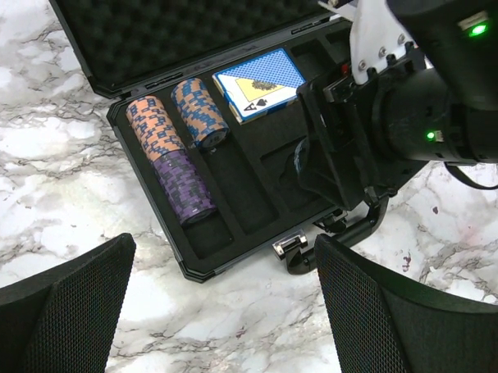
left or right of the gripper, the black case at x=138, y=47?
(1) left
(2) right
(1) left
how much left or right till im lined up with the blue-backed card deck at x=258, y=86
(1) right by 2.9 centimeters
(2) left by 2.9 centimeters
(1) right by 2.9 centimeters
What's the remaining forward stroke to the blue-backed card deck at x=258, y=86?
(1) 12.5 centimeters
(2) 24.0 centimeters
(2) 24.0 centimeters
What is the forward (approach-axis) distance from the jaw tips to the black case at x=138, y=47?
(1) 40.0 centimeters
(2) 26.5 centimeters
(2) 26.5 centimeters
